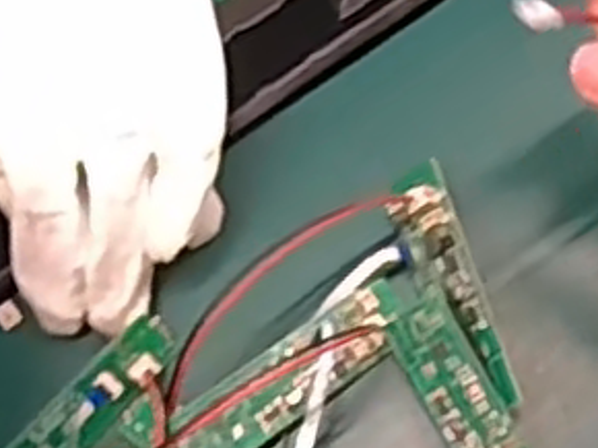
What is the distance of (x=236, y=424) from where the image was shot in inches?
14.87

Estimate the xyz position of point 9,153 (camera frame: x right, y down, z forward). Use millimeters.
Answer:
(-83, -20, 374)

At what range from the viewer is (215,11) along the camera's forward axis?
394mm

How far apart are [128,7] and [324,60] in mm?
66

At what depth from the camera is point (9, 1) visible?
1.303 ft

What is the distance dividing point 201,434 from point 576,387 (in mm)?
115

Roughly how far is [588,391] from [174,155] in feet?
0.472

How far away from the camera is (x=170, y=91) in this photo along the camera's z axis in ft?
1.254

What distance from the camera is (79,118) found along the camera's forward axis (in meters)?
0.378

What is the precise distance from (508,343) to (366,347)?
45 millimetres

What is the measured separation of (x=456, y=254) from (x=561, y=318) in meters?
0.039

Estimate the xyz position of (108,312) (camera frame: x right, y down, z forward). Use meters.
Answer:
(-0.058, 0.027, 0.389)

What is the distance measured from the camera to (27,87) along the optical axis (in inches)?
15.04

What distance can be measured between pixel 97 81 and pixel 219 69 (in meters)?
0.036

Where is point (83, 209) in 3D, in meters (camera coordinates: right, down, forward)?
(-0.063, -0.004, 0.380)

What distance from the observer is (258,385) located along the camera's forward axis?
38.2 cm

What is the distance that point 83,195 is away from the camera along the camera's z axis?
0.379 meters

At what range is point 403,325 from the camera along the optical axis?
0.374 m
